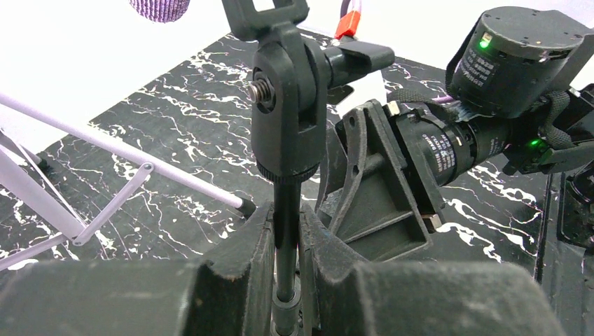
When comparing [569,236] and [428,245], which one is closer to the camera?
[428,245]

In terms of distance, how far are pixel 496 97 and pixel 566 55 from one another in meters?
0.04

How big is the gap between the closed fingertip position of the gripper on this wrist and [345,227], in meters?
0.06

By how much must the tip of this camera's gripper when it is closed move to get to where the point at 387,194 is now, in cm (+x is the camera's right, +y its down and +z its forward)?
(6.6, -0.2, 5.1)

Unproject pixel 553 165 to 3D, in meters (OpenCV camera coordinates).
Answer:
(0.211, -0.004, 0.241)

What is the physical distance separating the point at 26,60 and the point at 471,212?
0.69 m

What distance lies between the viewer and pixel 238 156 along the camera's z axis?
0.48 metres

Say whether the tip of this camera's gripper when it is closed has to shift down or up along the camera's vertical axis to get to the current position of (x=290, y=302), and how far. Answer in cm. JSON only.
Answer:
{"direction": "down", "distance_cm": 4.5}

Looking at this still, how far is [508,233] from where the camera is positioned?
38.7 centimetres

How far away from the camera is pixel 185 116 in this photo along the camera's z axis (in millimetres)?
544

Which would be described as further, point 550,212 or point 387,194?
point 550,212

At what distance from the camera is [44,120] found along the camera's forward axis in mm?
232

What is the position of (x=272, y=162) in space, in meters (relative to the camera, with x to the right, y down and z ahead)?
(-0.006, -0.003, 0.098)

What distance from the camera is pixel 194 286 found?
3.5 centimetres

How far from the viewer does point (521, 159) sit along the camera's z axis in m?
0.25

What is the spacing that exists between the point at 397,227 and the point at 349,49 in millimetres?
134

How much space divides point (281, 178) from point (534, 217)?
448 millimetres

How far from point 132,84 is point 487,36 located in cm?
61.2

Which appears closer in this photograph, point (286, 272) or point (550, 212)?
point (286, 272)

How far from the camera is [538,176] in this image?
44.6 cm

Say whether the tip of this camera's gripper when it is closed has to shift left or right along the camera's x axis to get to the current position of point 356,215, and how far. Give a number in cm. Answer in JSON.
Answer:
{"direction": "right", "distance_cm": 4.4}

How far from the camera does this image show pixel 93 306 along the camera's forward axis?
0.03 m

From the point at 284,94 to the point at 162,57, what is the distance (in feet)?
2.16

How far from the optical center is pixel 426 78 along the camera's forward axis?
0.61 meters

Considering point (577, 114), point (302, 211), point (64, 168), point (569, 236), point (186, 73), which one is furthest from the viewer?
point (186, 73)

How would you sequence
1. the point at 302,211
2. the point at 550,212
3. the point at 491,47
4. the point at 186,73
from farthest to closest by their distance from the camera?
the point at 186,73 > the point at 550,212 > the point at 491,47 > the point at 302,211

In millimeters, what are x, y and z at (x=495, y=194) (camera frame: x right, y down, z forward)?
(289, 34, 424)
